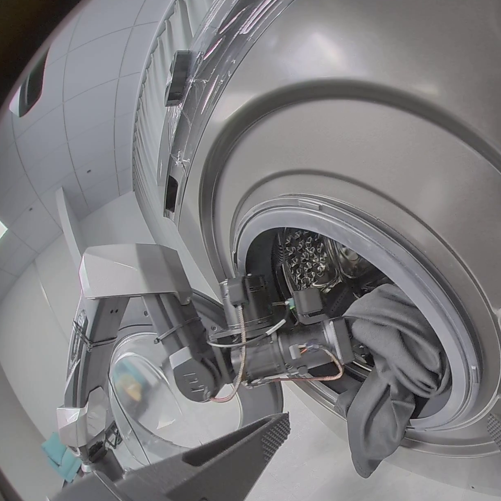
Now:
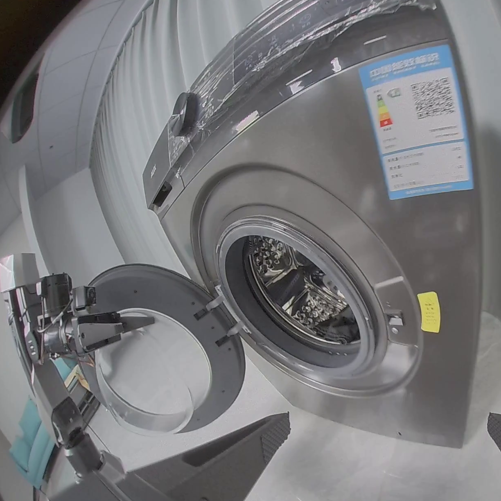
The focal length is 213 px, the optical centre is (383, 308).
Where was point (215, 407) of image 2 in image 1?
hidden
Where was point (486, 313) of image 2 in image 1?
out of view
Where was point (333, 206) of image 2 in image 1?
[424, 136]
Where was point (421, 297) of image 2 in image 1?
out of view
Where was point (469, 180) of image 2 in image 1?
moved
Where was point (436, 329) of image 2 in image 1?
out of view
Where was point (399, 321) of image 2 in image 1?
out of view
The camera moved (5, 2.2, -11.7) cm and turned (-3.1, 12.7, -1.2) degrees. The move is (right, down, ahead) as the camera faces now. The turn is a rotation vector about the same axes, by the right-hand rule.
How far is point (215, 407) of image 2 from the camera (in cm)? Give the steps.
Match in image 1: hidden, so can't triangulate
Depth ≈ 43.1 cm
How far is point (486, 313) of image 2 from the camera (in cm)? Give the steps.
Match in image 1: out of view, so can't triangulate
Depth ≈ 88.1 cm
